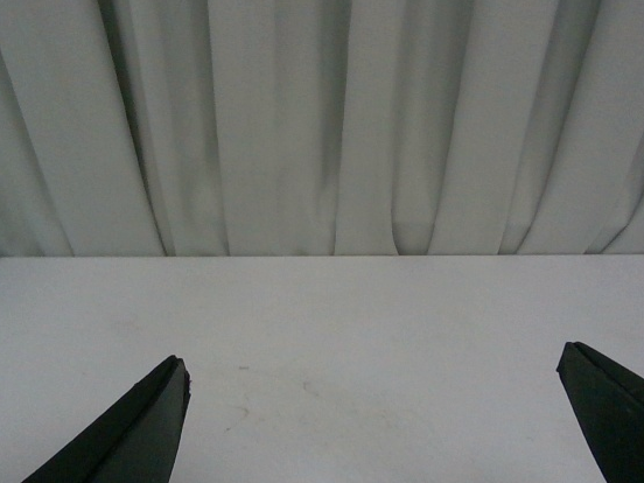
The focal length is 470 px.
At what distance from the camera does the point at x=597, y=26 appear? Around 0.440 m.
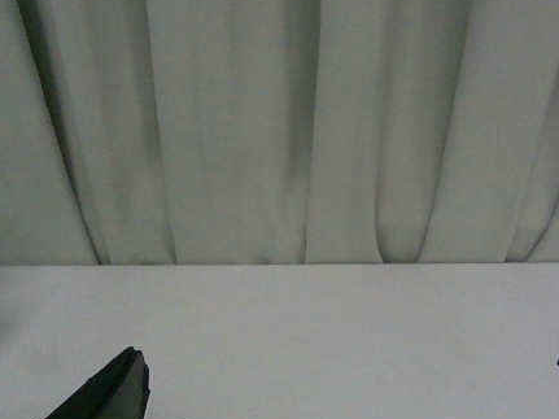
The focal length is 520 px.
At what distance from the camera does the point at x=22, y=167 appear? Around 0.518 m.
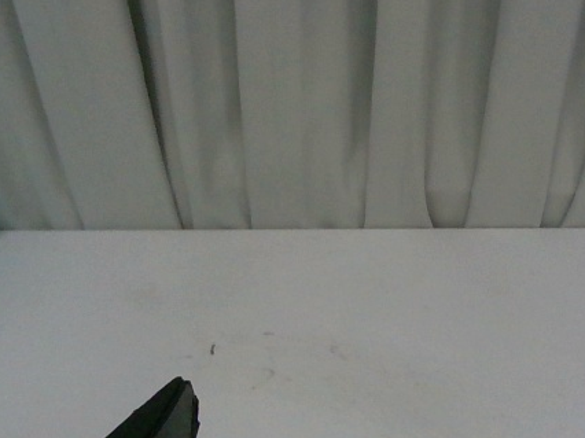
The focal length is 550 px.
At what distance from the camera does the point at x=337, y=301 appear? Around 0.571 m.
